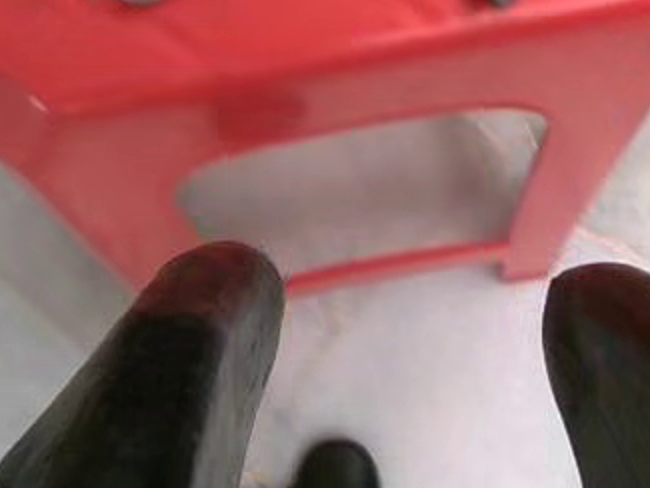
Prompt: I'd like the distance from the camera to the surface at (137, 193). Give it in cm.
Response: around 31.9 cm

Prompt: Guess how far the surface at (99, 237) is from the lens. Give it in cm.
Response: around 36.5 cm

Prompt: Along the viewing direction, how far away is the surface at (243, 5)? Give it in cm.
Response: around 24.6 cm

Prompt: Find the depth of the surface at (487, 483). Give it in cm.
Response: around 64.1 cm

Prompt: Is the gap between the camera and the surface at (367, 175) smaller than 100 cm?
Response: yes

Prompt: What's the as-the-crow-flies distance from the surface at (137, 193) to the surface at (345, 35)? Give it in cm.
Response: around 11.9 cm

